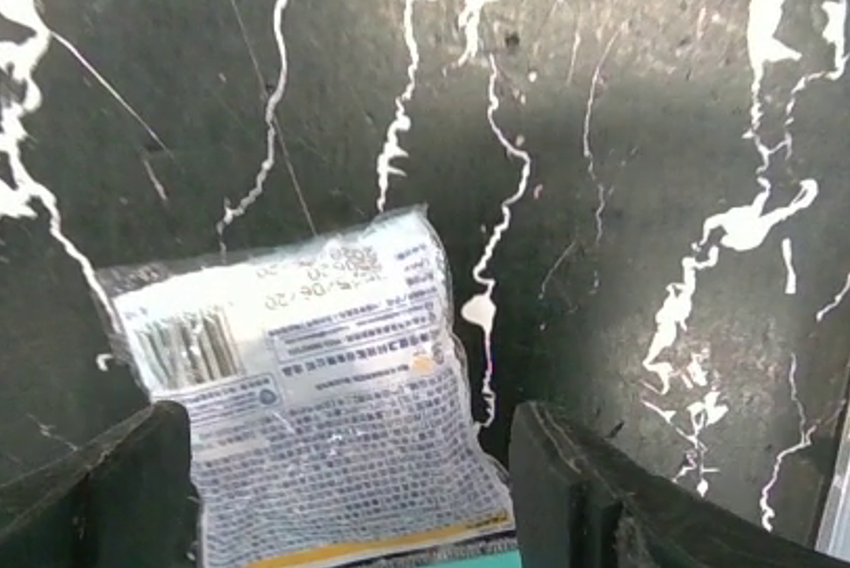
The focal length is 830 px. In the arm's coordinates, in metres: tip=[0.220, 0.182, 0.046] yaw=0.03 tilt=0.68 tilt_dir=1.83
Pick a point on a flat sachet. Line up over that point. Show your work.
Flat sachet: pixel (319, 390)
Where the gripper would land: (369, 383)
Gap right in the picture ≈ -0.010 m
Gap up in the picture ≈ -0.003 m
Picture right, in the arm's axes = (cos(yaw), sin(yaw)) = (cos(0.03), sin(0.03)) = (1.000, 0.030)
Picture up, in the arm's axes = (-sin(yaw), cos(yaw)) = (-0.030, 1.000)
Move = gap right × picture right + gap up × picture up = -0.010 × (1.000, 0.030) + (-0.003) × (-0.030, 1.000) = (-0.010, -0.003) m
New position = tip + move = (0.220, 0.182) + (-0.010, -0.003) = (0.210, 0.179) m
Distance to move = √((-0.010)² + (-0.003)²) = 0.010 m
Lined up already (within 0.02 m)? 0.010 < 0.02, so yes
